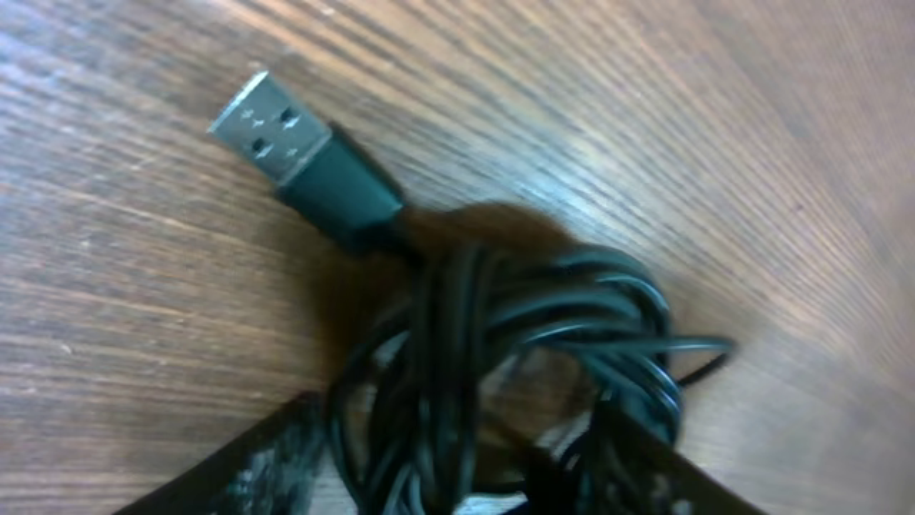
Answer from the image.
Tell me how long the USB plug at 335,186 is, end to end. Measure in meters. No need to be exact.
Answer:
roughly 0.03 meters
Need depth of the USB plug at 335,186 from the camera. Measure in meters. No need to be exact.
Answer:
roughly 0.08 meters
